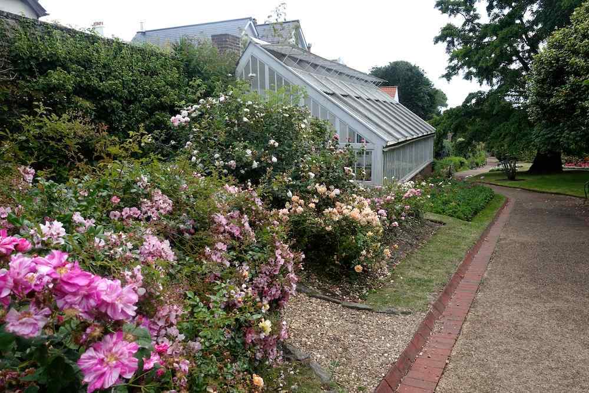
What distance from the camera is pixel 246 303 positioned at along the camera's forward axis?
292cm

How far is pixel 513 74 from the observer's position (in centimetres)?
2078

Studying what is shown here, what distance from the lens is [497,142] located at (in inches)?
815

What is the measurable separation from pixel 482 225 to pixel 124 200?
9.51 m

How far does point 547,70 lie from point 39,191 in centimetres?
1332

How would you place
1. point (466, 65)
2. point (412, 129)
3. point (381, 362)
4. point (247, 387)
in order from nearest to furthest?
point (247, 387) → point (381, 362) → point (412, 129) → point (466, 65)

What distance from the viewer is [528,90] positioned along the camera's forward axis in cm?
1359

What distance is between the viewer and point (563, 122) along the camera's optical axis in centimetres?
1240

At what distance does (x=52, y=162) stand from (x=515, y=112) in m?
20.6

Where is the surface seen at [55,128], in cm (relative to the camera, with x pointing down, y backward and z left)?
(-75, -473, 264)

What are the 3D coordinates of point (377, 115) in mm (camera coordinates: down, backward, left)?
(-2750, -14516, -2820)

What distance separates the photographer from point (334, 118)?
446 inches

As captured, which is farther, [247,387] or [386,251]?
[386,251]

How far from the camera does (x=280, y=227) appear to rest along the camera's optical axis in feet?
12.4

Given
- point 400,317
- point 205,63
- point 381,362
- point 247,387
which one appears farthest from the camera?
point 205,63

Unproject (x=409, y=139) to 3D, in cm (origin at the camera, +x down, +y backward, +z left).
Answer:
(-192, -1439, -386)

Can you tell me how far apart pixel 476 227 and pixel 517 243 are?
1.22m

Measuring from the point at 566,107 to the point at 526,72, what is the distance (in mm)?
10287

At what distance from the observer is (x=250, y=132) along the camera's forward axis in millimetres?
7191

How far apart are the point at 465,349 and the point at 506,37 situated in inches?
761

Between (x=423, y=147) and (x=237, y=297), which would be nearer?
(x=237, y=297)

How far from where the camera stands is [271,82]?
12.5 meters
